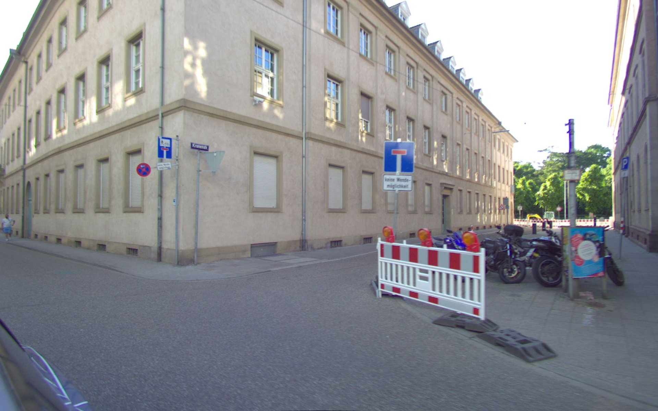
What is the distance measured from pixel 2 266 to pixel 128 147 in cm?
542

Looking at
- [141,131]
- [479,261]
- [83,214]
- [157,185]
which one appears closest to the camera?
[479,261]

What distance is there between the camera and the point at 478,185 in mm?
36453

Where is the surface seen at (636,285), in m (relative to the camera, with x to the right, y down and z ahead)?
(6.32, 1.60, 6.90)

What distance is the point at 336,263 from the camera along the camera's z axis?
11871mm

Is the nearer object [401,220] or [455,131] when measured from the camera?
[401,220]

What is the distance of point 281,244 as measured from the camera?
1366cm

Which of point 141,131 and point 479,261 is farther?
point 141,131

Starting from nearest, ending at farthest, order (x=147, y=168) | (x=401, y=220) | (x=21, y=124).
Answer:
(x=147, y=168) < (x=401, y=220) < (x=21, y=124)

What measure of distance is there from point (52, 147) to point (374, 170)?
59.3 feet

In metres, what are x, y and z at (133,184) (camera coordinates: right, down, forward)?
(-7.21, -0.74, 12.94)

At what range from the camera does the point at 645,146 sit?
50.8 feet

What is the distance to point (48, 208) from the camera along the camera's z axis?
19271mm

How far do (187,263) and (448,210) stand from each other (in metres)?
23.9

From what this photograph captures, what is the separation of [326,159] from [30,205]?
22.5m

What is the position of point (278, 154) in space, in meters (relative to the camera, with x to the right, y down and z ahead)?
(-1.80, -1.91, 13.64)

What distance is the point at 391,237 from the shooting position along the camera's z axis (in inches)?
820

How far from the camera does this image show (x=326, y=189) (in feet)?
51.2

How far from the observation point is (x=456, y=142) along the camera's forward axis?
30840mm

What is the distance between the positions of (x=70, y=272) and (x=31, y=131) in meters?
21.1

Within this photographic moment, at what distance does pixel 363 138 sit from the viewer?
18452 mm

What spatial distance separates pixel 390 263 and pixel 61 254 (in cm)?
1359

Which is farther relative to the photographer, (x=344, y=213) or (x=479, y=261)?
(x=344, y=213)
